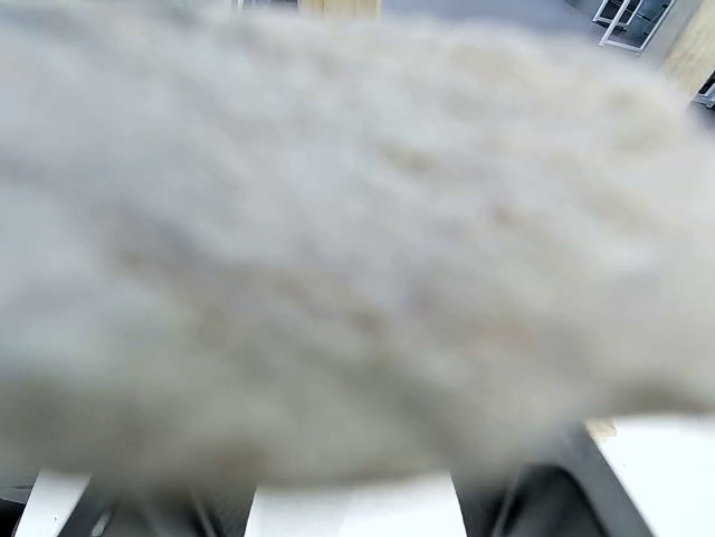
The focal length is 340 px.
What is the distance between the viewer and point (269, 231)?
6.4 centimetres

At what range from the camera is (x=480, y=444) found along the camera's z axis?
0.07 m

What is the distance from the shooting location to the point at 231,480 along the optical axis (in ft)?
0.12

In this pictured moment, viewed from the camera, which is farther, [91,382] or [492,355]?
[492,355]

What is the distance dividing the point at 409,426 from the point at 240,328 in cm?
2.3

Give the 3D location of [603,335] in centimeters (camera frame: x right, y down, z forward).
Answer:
(5.4, 0.9, 7.3)

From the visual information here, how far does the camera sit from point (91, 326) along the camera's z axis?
0.114ft

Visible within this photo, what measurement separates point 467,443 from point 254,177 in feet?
0.20

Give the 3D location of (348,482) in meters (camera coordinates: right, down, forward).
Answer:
(-0.001, 0.021, 0.037)

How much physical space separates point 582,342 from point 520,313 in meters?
0.01

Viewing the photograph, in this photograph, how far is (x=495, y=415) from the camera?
0.222 feet

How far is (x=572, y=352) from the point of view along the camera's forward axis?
7.2 centimetres

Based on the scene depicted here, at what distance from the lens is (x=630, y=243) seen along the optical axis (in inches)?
3.06

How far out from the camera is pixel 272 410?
3.7 cm

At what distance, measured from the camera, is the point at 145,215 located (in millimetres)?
40

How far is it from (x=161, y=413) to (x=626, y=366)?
0.265ft

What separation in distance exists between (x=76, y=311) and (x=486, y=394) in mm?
65

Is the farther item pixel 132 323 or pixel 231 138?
pixel 231 138

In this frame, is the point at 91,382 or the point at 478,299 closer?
the point at 91,382

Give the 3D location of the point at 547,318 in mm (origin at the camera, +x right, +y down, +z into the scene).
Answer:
(44, 6, 76)

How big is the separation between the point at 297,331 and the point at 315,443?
1.16 inches
